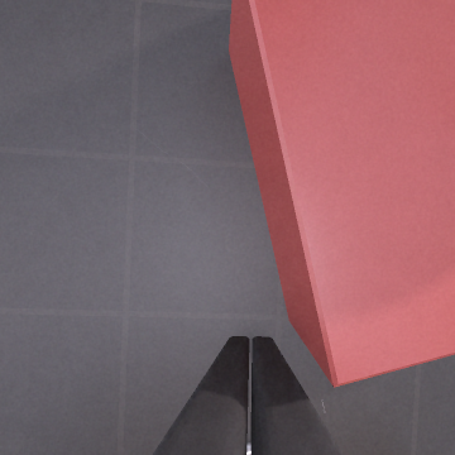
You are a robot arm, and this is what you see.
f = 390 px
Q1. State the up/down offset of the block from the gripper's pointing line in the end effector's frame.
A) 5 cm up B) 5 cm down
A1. A

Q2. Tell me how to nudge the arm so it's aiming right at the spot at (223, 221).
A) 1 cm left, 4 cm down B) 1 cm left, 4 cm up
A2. B

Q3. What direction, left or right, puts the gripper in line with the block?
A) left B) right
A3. B

